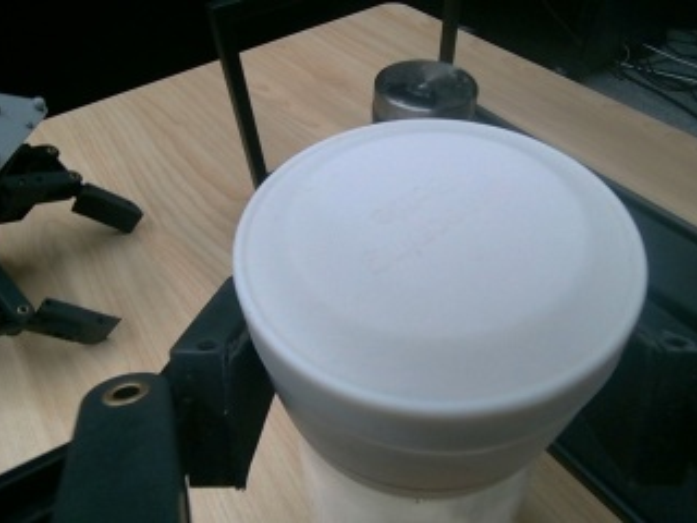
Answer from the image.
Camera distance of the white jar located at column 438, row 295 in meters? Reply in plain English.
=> From the viewpoint of this photo, the white jar located at column 438, row 295 is 0.056 m away.
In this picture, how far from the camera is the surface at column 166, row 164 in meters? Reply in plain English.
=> Relative to the camera, the surface at column 166, row 164 sits at a depth of 0.399 m.
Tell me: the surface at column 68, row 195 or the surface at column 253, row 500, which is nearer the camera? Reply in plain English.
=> Of the surface at column 68, row 195 and the surface at column 253, row 500, the camera is closer to the surface at column 253, row 500.
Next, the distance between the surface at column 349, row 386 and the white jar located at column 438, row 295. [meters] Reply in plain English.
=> The segment joining the surface at column 349, row 386 and the white jar located at column 438, row 295 has a length of 0.015 m.
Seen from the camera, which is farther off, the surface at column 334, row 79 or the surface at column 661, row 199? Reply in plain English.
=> Seen from the camera, of the surface at column 334, row 79 and the surface at column 661, row 199 the further one is the surface at column 334, row 79.
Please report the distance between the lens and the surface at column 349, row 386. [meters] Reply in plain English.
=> Seen from the camera, the surface at column 349, row 386 lies at a depth of 0.050 m.
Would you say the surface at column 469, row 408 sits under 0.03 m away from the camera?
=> No
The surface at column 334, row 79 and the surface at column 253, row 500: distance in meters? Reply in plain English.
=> The surface at column 253, row 500 lies at a distance from the surface at column 334, row 79 of about 0.397 m.
